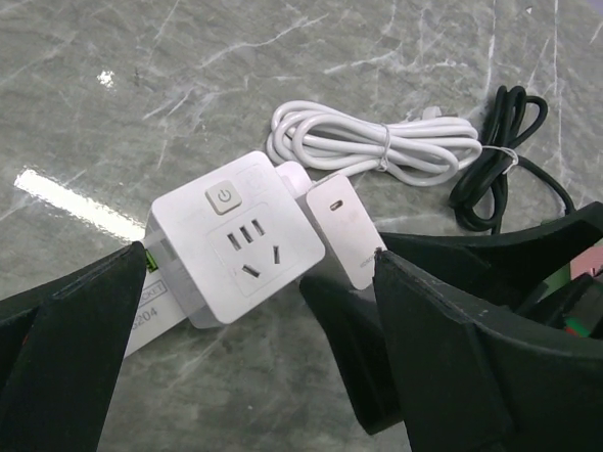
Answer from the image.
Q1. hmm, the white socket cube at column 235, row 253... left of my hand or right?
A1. Left

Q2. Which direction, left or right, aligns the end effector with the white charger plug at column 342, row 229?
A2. Right

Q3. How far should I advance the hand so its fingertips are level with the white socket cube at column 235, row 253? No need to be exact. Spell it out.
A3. One centimetre

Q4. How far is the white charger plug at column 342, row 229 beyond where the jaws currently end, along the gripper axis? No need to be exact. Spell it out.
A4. Four centimetres

